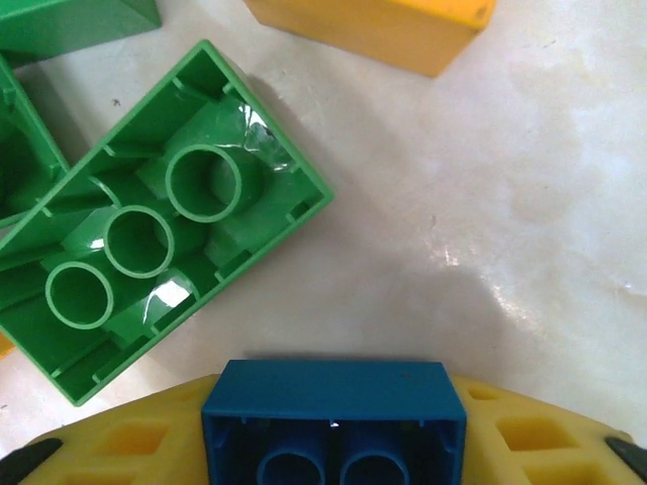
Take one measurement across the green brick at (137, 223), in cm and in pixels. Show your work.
Physical size ≈ 3.5 cm
Opposite edges: (83, 159), (204, 303)
Apparent size = √((204 - 83)² + (303 - 159)²) = 188 px
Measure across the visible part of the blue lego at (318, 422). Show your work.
Physical size ≈ 4.7 cm
Opposite edges: (203, 422), (465, 422)
Apparent size = 465 - 203 = 262 px
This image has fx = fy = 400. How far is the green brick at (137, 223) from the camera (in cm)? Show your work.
Depth = focal length · physical size / apparent size = 400 · 3.5 / 188 = 7.4 cm
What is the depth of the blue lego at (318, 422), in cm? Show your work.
Depth = focal length · physical size / apparent size = 400 · 4.7 / 262 = 7.2 cm
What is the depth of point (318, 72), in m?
0.081
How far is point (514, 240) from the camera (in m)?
0.086
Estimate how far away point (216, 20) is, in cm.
8.1
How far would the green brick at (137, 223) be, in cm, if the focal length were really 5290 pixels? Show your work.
Depth = focal length · physical size / apparent size = 5290 · 3.5 / 188 = 98.5 cm
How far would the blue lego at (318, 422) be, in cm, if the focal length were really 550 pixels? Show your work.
Depth = focal length · physical size / apparent size = 550 · 4.7 / 262 = 9.9 cm
